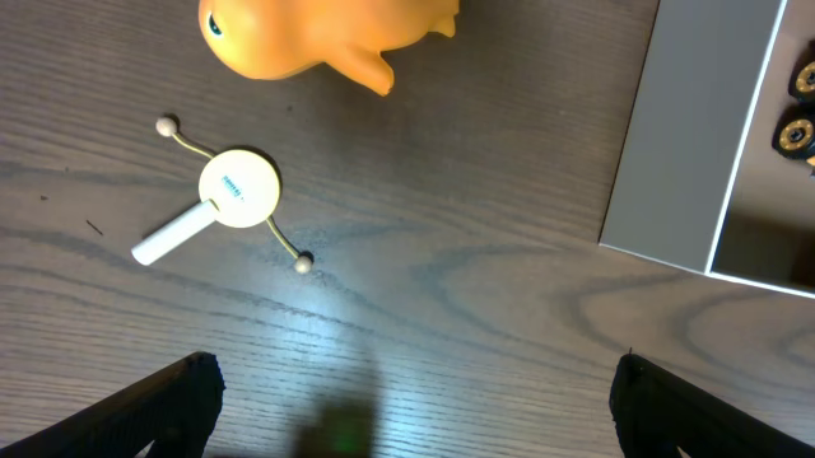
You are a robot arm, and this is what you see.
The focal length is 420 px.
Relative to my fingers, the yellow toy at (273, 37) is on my left.
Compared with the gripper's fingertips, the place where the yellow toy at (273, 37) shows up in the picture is higher.
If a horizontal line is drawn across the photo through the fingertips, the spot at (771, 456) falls below it.
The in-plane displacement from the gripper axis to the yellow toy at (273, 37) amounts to 7.0 cm to the left and 6.8 cm up.
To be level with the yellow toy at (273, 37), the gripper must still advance 16.1 cm.
